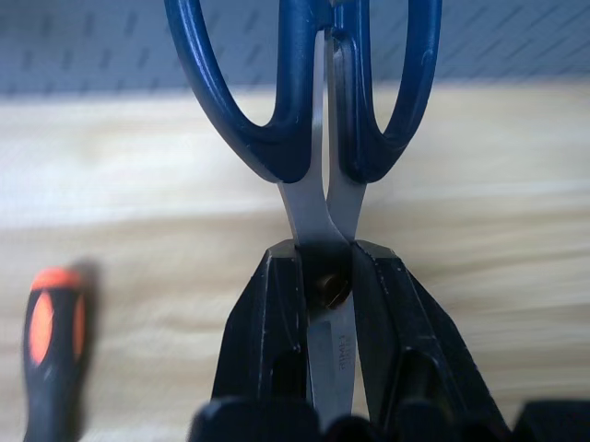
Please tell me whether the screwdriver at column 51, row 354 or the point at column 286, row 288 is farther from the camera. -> screwdriver at column 51, row 354
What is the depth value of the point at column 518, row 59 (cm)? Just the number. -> 26.2
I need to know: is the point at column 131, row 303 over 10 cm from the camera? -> Yes.
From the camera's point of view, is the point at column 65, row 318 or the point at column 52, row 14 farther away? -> point at column 52, row 14
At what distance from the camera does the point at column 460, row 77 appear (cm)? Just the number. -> 27.1
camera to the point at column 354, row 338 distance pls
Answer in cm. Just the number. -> 10.7
